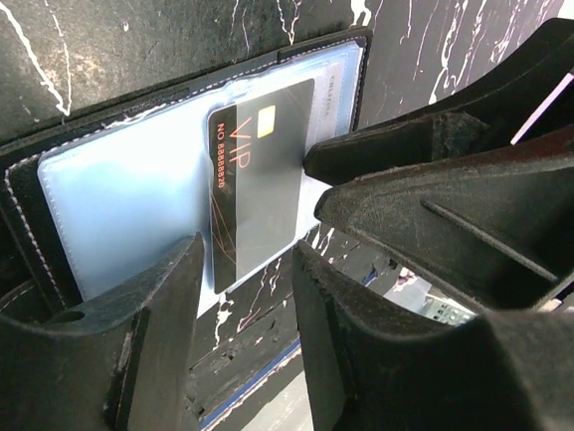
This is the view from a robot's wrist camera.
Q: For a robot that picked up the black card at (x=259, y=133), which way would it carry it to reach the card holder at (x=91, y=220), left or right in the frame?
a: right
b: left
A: b: left
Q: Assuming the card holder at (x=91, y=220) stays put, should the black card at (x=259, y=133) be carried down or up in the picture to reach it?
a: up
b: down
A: b: down
